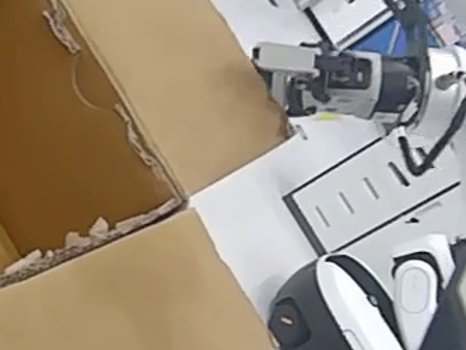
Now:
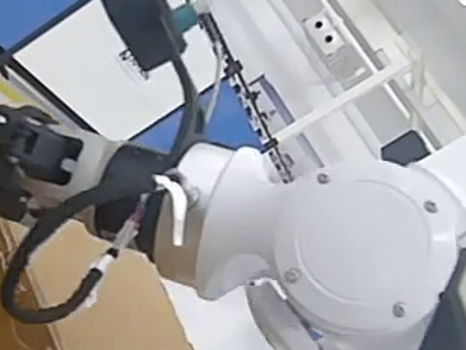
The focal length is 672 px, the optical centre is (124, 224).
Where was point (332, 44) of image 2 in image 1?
out of view
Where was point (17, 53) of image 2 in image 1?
out of view
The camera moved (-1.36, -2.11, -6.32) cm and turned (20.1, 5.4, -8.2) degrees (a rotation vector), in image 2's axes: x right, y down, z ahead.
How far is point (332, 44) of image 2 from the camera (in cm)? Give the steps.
Match in image 1: out of view, so can't triangulate
Estimated depth ≈ 679.1 cm
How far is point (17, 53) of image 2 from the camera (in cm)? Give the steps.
Match in image 1: out of view, so can't triangulate
Estimated depth ≈ 343.1 cm
